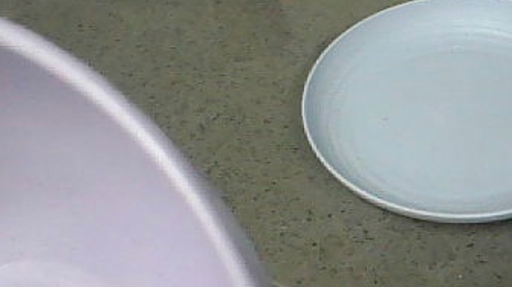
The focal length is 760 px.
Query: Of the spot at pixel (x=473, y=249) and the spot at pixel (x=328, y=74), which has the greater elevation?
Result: The spot at pixel (x=328, y=74).
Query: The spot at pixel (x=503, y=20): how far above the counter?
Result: 20mm.
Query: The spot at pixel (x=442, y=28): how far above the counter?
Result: 15mm.
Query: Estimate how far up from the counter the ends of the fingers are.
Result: 288mm.
